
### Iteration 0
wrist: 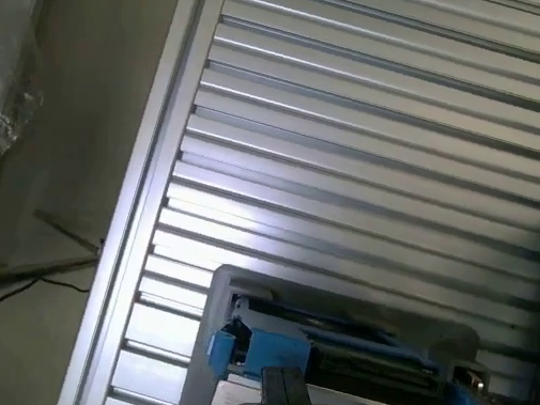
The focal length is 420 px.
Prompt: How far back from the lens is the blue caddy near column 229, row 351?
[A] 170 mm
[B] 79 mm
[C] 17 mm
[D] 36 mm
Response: A


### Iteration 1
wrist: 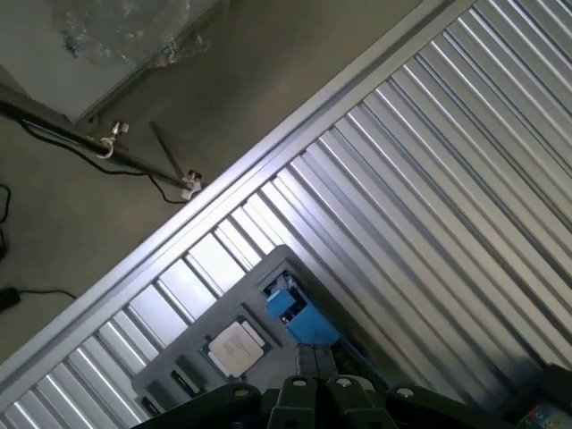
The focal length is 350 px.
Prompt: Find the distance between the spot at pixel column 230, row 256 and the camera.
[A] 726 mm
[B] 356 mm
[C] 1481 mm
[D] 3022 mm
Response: B

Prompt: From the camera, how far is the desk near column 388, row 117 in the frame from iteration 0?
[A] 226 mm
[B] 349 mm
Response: B

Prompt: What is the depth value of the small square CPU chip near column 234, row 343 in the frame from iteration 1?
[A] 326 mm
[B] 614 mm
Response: A

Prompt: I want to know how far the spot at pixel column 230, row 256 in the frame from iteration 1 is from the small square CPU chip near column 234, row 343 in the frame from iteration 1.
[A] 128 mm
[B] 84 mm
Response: B

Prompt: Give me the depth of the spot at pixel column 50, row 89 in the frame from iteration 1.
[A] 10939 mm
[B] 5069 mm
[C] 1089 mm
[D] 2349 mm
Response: C

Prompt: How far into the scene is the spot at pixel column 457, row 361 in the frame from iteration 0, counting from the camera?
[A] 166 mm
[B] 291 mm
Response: B

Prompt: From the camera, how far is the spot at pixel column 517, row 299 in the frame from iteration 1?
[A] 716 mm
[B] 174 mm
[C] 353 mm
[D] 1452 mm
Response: C

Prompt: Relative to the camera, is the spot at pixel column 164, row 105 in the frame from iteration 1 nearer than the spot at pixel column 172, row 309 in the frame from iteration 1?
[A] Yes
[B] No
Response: B

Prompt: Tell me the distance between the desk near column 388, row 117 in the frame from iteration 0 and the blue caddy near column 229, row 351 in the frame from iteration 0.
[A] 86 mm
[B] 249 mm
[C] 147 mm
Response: B

